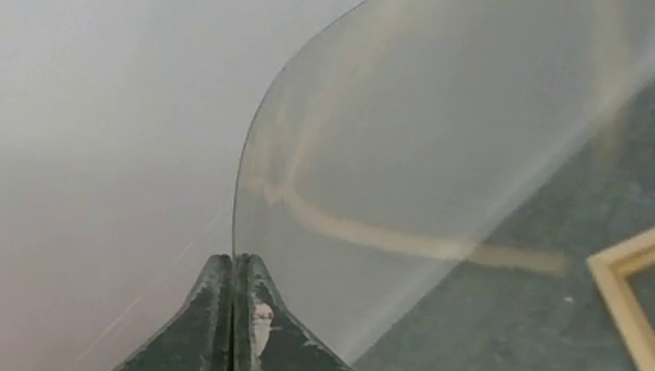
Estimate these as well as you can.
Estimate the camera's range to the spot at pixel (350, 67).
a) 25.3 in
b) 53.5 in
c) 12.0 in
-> a
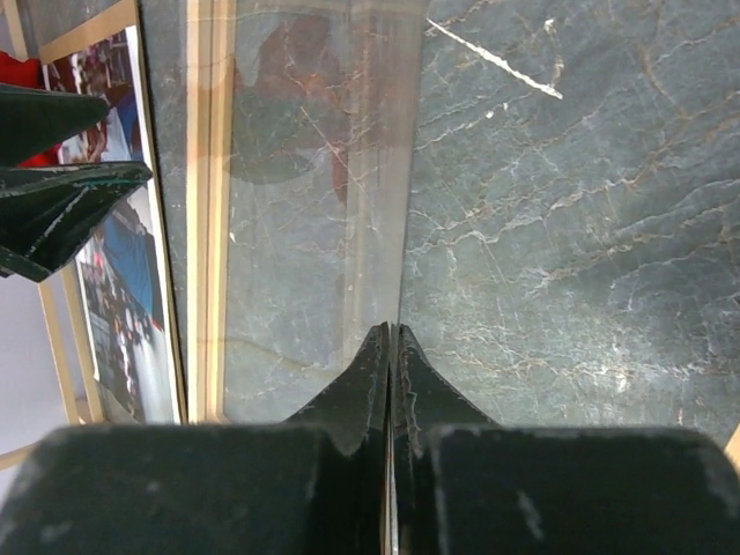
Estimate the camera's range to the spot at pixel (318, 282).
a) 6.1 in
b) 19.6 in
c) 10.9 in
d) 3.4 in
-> c
